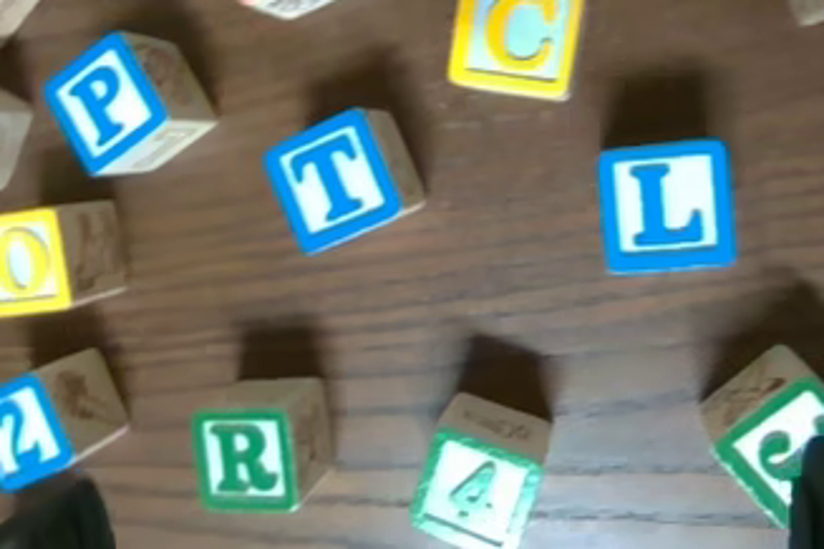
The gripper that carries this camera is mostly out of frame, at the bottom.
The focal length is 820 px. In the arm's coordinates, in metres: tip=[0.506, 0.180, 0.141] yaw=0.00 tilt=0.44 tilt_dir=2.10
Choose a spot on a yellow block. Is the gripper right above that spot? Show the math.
Yellow block: at (520, 13)
Spot straight below the gripper: (549, 329)
Offset right in the image ≈ -0.005 m
Offset up in the image ≈ 0.083 m
Image right, in the arm's axes = (cos(yaw), sin(yaw)) = (cos(0.00), sin(0.00)) = (1.000, 0.000)
Image up, in the arm's axes = (-sin(yaw), cos(yaw)) = (0.000, 1.000)
Move = offset right × image right + offset up × image up = -0.005 × (1.000, 0.000) + 0.083 × (0.000, 1.000) = (-0.005, 0.083) m
Target = tip + move = (0.506, 0.180) + (-0.005, 0.083) = (0.501, 0.263) m
Length of the move = √((-0.005)² + 0.083²) = 0.083 m
Lined up (within 0.02 m)? 0.083 ≥ 0.02, so no
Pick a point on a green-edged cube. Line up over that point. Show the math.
Green-edged cube: at (492, 439)
Spot straight below the gripper: (549, 329)
Offset right in the image ≈ -0.013 m
Offset up in the image ≈ -0.026 m
Image right, in the arm's axes = (cos(yaw), sin(yaw)) = (cos(0.00), sin(0.00)) = (1.000, 0.000)
Image up, in the arm's axes = (-sin(yaw), cos(yaw)) = (0.000, 1.000)
Move = offset right × image right + offset up × image up = -0.013 × (1.000, 0.000) + (-0.026) × (0.000, 1.000) = (-0.013, -0.026) m
Target = tip + move = (0.506, 0.180) + (-0.013, -0.026) = (0.493, 0.154) m
Length of the move = √((-0.013)² + (-0.026)²) = 0.029 m
Already lined up (within 0.02 m)? 0.029 ≥ 0.02, so no
